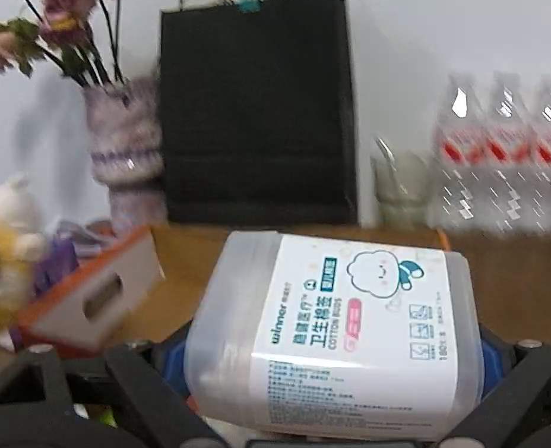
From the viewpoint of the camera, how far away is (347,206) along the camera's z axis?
21.26 inches

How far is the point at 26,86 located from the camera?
2.615ft

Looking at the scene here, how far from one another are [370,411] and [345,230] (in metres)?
0.362

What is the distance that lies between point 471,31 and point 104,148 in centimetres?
54.4

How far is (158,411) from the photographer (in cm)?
6.8

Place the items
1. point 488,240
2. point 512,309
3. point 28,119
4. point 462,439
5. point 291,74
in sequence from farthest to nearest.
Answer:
point 28,119 > point 488,240 > point 291,74 > point 512,309 > point 462,439

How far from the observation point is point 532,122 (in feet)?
1.632

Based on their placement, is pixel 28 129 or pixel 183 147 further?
pixel 28 129

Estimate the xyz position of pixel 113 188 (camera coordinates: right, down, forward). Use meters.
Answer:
(-0.253, -0.054, 0.655)

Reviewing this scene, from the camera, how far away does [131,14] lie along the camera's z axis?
26.21 inches

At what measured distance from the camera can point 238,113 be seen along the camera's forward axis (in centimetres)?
55.2

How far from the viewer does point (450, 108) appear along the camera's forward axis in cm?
53.3

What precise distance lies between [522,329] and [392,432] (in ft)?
1.129

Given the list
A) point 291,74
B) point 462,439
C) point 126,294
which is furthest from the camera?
point 291,74

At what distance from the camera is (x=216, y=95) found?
0.554 metres

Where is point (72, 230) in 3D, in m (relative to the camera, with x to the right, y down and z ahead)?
(-0.338, 0.011, 0.682)

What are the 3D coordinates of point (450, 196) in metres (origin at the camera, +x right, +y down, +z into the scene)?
(0.235, -0.036, 0.566)

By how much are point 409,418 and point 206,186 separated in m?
0.528

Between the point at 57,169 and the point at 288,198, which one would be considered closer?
the point at 288,198

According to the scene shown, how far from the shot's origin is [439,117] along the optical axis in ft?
1.886

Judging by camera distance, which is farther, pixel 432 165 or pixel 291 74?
pixel 432 165

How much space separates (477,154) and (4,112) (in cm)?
94.6

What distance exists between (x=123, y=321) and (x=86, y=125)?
33.3cm
